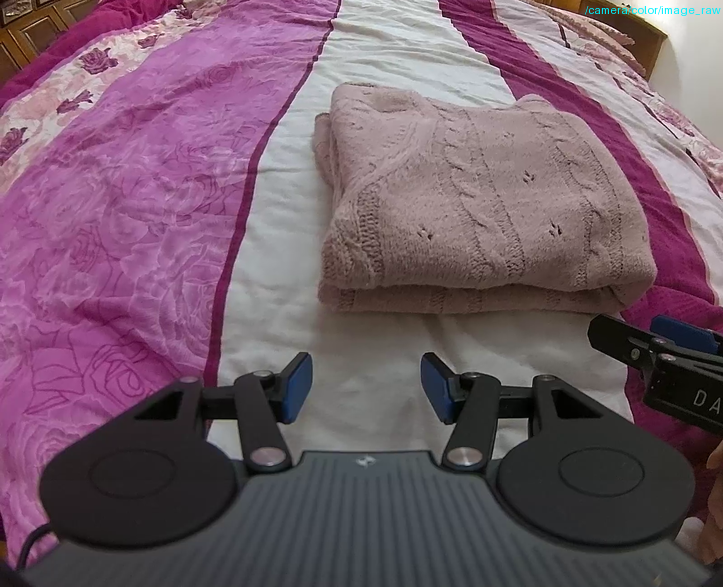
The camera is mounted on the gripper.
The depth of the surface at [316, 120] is 28.4 centimeters.
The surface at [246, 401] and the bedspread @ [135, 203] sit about 23.3 centimeters from each other.
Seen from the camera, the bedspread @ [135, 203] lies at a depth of 22.3 centimeters.
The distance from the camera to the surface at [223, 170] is 25.6 centimeters.
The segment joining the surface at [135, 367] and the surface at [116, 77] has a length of 67.8 centimeters.
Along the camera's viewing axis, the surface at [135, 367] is 15.9 centimeters out.
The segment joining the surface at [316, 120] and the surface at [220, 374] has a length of 23.2 centimeters.
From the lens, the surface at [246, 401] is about 7.9 centimeters away.
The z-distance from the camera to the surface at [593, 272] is 16.2 centimeters.
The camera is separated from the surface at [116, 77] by 45.7 centimeters.
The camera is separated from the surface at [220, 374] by 17.1 centimeters.
